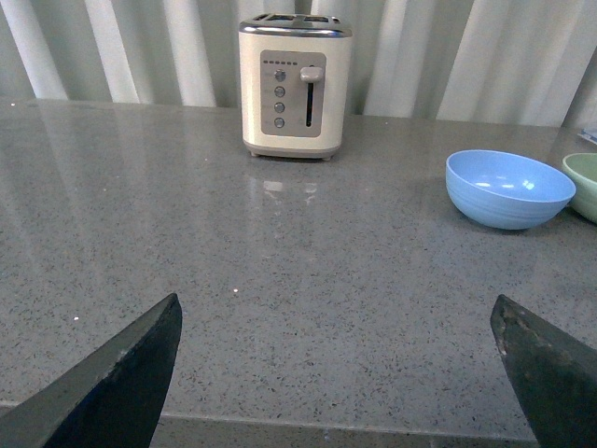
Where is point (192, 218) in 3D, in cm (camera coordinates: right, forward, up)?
(-11.7, 41.2, 1.2)

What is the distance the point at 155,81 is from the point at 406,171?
57.8cm

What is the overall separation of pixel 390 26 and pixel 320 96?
0.32 metres

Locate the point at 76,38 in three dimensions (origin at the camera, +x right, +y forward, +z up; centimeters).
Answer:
(-45.5, 75.9, 39.3)

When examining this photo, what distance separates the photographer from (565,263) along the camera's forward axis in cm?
36.5

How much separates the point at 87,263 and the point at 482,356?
1.119 ft

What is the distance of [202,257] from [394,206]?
23.6cm

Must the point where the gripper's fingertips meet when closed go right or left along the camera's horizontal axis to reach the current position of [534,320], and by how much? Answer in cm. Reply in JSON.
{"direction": "right", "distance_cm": 4.7}

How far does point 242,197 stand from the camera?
18.05 inches

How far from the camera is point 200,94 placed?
783 mm

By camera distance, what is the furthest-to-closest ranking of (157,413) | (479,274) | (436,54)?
(436,54) → (479,274) → (157,413)

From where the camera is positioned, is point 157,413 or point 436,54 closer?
point 157,413

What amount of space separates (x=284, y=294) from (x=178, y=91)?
0.65 meters

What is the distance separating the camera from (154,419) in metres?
0.09

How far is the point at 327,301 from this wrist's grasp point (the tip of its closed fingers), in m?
0.21

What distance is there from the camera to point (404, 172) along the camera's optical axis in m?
0.54

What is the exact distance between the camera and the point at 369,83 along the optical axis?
0.76 m

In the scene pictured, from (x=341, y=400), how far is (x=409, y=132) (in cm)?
58.8

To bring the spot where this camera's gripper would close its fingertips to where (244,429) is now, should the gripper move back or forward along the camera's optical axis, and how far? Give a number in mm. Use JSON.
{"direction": "forward", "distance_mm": 119}

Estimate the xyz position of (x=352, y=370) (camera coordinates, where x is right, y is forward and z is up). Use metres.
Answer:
(0.037, 0.254, -0.096)

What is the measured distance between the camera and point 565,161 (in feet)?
1.47

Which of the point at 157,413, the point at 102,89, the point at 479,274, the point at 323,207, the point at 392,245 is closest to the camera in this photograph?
the point at 157,413

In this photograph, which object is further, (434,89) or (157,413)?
(434,89)

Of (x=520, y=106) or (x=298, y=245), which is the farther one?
(x=520, y=106)

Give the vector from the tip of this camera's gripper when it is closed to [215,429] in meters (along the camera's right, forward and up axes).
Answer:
(-0.058, 0.119, -0.098)

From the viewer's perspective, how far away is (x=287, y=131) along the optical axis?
515 mm

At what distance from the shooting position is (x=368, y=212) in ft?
1.44
